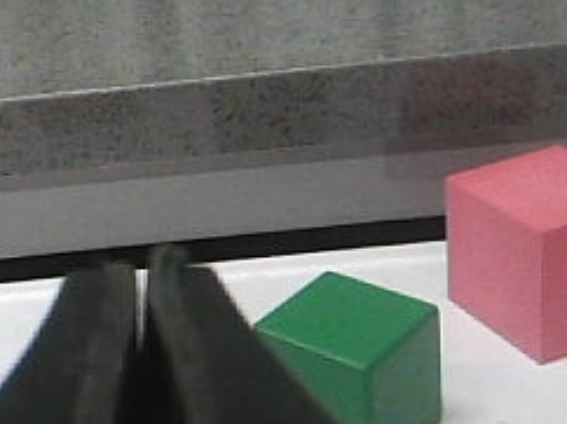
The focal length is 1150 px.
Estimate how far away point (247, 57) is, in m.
0.561
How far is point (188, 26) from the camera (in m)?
0.621
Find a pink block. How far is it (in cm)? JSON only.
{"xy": [554, 233], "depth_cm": 44.7}
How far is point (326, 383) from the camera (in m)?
0.406
